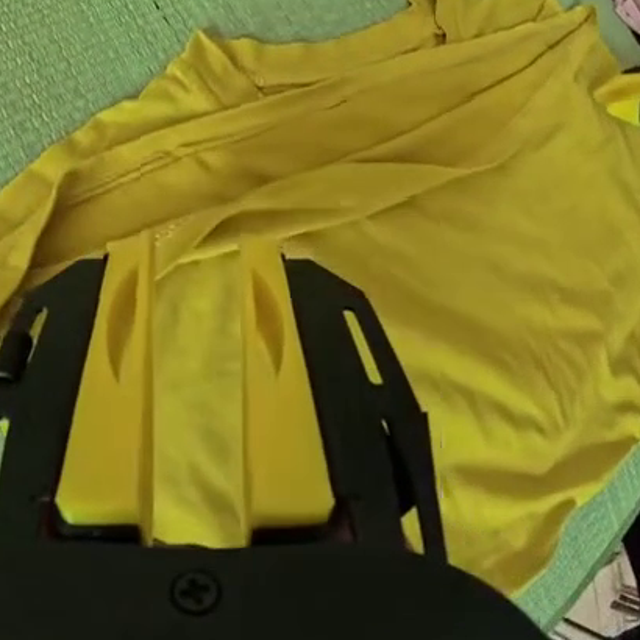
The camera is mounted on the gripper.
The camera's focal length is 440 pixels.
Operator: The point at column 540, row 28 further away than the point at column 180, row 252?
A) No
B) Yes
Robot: B
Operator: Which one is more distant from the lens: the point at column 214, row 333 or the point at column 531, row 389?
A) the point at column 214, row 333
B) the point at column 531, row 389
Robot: B
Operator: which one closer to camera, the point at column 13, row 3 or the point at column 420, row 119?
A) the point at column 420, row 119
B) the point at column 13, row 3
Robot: B
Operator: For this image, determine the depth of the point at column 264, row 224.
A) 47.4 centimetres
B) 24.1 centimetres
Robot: B
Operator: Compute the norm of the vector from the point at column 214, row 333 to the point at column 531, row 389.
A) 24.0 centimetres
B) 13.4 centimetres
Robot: A
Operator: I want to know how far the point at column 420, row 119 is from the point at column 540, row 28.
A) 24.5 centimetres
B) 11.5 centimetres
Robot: A
